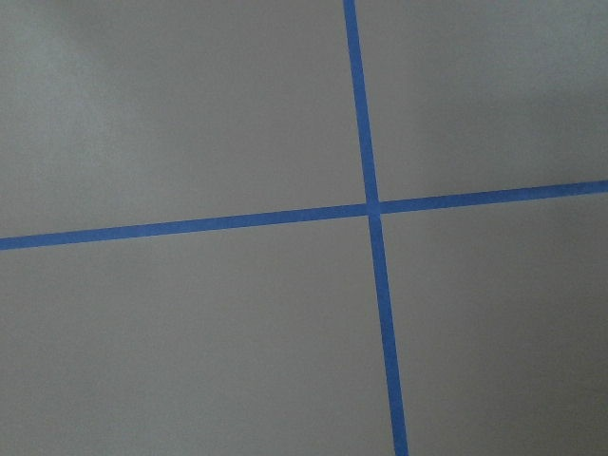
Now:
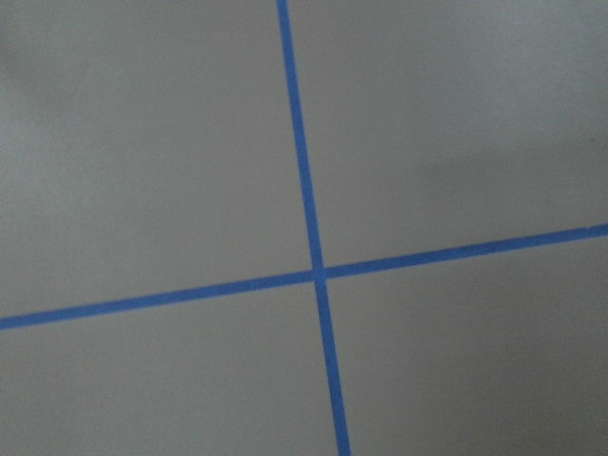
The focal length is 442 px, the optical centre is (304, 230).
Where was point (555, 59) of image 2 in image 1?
[602, 29]
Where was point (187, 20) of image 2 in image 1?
out of view
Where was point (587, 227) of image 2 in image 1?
out of view
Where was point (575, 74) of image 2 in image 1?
out of view
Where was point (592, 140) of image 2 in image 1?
out of view
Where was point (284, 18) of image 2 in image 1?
out of view
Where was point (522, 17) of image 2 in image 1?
out of view
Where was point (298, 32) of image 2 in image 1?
out of view
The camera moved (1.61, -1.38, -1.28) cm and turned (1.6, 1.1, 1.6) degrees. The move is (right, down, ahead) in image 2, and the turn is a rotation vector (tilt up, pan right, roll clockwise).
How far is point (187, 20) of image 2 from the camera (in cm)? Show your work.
Match in image 1: out of view, so can't triangulate
Estimated depth ~ 40.7 cm
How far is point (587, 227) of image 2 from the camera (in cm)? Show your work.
Match in image 1: out of view, so can't triangulate
Estimated depth ~ 36.2 cm
